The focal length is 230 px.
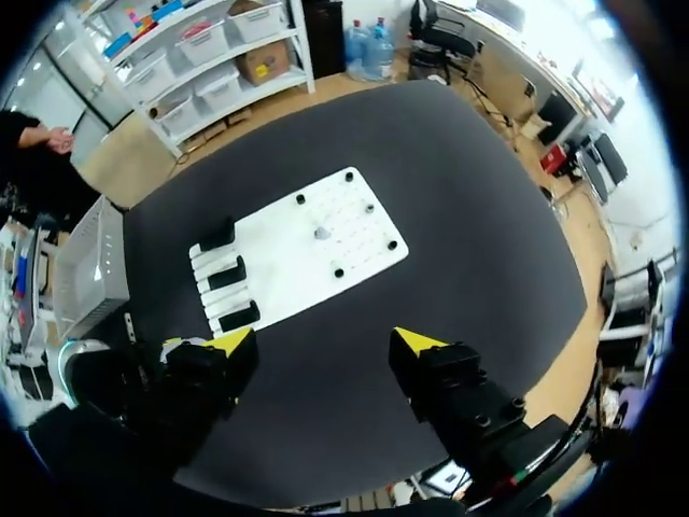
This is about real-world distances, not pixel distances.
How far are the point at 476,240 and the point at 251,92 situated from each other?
169.0 cm

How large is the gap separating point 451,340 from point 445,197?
0.712 ft

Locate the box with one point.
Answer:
(92, 275)

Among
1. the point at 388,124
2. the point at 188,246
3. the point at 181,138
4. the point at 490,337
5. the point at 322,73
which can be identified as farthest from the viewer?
the point at 322,73

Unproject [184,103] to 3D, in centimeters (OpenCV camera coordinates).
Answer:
(-95.2, -95.8, 101.4)

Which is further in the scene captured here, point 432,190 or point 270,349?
point 432,190

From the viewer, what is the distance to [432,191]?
327 millimetres

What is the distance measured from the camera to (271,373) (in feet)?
0.875

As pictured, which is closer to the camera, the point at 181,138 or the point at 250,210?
the point at 250,210

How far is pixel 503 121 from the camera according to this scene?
105.4 centimetres

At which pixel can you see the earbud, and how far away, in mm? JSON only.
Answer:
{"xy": [321, 231], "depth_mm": 283}

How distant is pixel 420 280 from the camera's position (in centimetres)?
29.1

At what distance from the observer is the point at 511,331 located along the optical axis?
257 mm

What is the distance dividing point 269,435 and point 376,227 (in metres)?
0.339

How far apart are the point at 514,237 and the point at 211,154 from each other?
1.911 feet

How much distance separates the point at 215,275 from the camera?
27.8 cm

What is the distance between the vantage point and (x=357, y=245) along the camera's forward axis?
0.304 metres

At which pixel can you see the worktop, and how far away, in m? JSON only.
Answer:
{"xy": [452, 162], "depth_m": 0.342}

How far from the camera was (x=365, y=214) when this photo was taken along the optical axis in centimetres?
31.5

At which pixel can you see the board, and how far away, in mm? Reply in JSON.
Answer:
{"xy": [313, 264], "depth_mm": 300}

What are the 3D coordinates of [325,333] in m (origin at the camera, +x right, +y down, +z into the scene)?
(-0.007, 0.105, 0.279)
